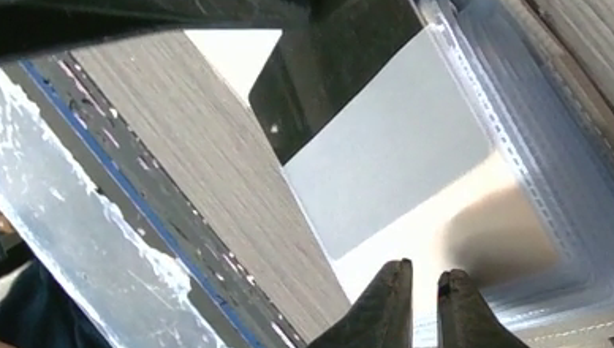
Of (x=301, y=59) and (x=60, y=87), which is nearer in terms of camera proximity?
(x=301, y=59)

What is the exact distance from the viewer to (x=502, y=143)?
4.80 inches

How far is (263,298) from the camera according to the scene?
0.33m

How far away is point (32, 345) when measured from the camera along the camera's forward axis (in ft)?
3.68

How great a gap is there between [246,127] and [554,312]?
0.14 meters

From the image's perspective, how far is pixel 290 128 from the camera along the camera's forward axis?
182mm

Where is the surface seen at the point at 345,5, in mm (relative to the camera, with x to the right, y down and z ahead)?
(9, -35, 144)

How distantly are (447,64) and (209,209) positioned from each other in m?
0.21

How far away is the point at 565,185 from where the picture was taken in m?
0.12

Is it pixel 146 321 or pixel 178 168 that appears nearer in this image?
pixel 178 168

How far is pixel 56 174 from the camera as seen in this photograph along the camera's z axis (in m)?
0.50

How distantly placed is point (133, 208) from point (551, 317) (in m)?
0.30

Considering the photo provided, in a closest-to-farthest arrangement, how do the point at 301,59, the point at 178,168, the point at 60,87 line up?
the point at 301,59
the point at 178,168
the point at 60,87

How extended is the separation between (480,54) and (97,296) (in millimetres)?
623

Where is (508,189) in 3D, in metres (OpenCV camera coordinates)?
(0.038, 0.003, 0.125)

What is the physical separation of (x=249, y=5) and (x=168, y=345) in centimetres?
46.5

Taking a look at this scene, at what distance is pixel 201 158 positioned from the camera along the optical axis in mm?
293

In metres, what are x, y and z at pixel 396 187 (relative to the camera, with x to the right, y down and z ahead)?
(0.020, 0.003, 0.154)

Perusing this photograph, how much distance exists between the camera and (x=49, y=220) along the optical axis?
0.64m

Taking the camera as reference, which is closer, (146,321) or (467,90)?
(467,90)

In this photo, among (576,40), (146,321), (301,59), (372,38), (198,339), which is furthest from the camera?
(146,321)

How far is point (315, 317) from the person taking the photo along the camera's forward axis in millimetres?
297

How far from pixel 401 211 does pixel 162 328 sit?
42.0 centimetres
